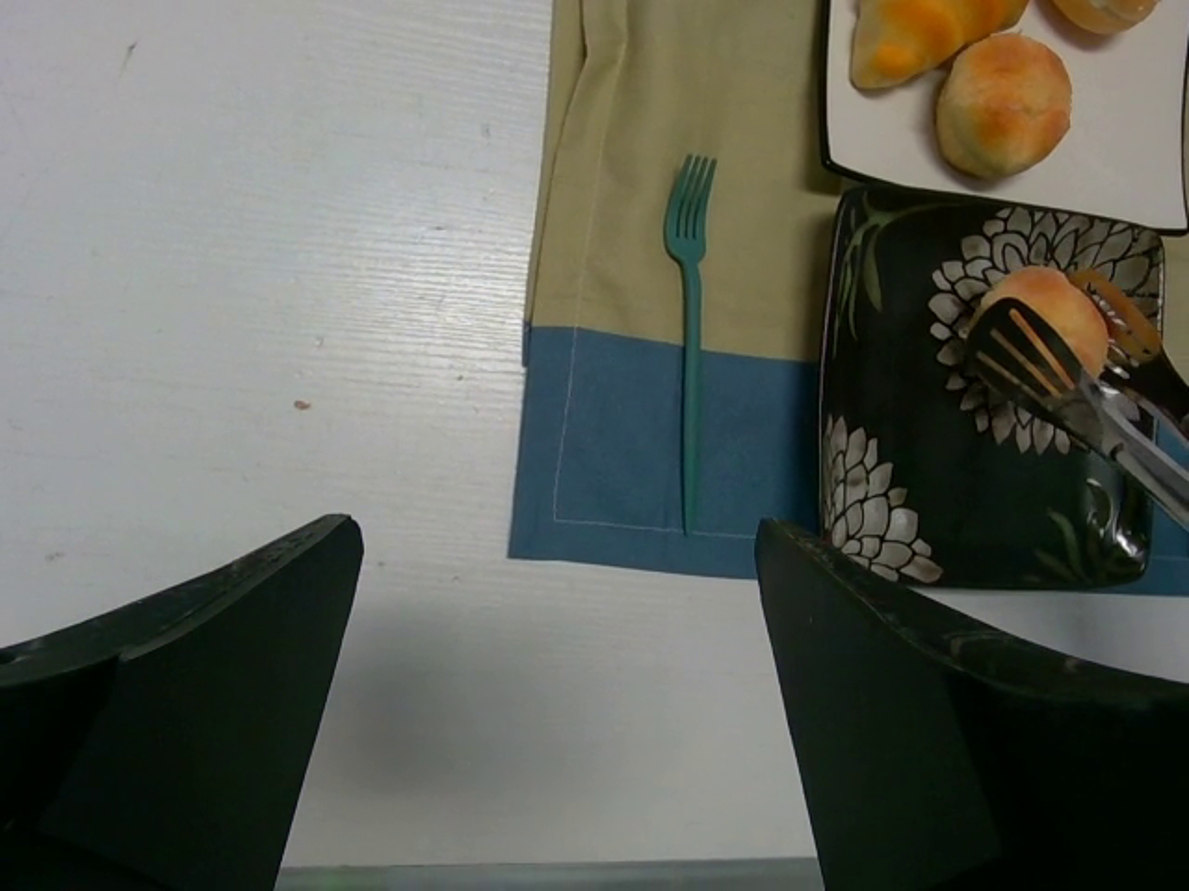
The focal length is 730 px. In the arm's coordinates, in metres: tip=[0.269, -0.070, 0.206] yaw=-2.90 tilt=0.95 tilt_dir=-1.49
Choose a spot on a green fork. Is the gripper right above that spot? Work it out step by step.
Green fork: at (688, 335)
Going straight down, the gripper lands at: (478, 509)
Error right in the picture ≈ 0.099 m
Error up in the picture ≈ 0.083 m
Picture right, in the arm's axes = (cos(yaw), sin(yaw)) = (cos(-2.90), sin(-2.90)) = (-0.971, -0.239)
Picture up, in the arm's axes = (-sin(yaw), cos(yaw)) = (0.239, -0.971)
Move = error right * picture right + error up * picture up = 0.099 * (-0.971, -0.239) + 0.083 * (0.239, -0.971) = (-0.076, -0.104) m
Target = tip + move = (0.269, -0.070) + (-0.076, -0.104) = (0.193, -0.174) m
Length of the move = sqrt((-0.076)^2 + (-0.104)^2) = 0.129 m
Lined up (within 0.02 m)? 0.129 >= 0.02, so no
